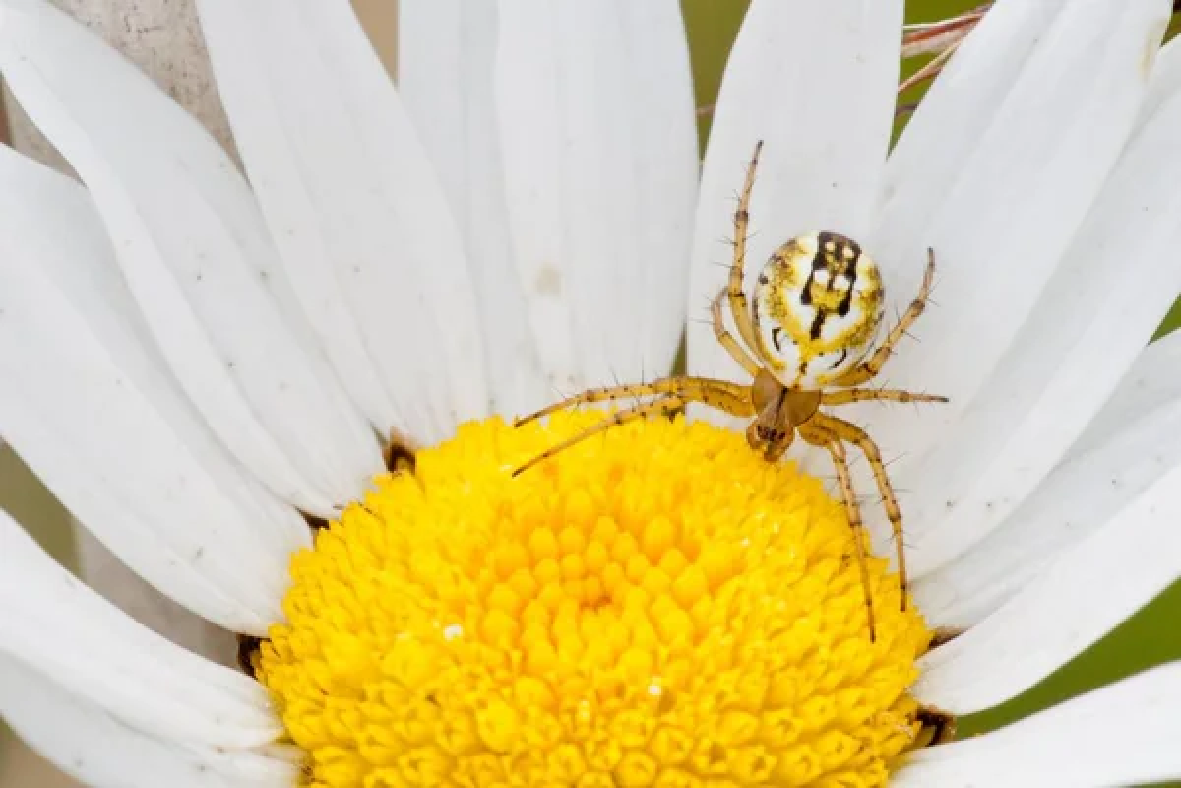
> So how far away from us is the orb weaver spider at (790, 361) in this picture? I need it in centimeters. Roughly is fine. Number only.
6
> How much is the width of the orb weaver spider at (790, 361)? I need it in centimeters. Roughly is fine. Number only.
1
